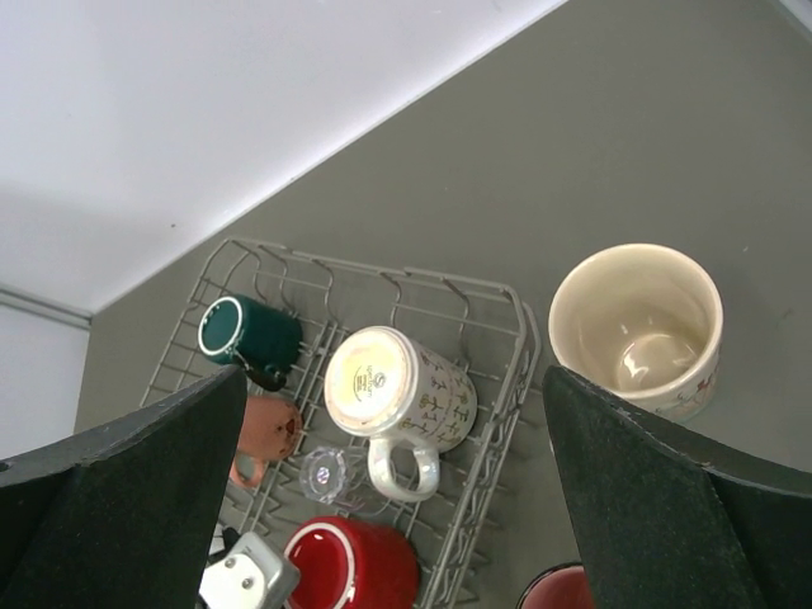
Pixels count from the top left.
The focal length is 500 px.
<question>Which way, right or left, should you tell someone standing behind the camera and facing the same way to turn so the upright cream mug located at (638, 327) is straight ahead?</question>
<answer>right</answer>
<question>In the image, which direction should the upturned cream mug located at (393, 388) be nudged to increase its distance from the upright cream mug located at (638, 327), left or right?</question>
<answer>left</answer>
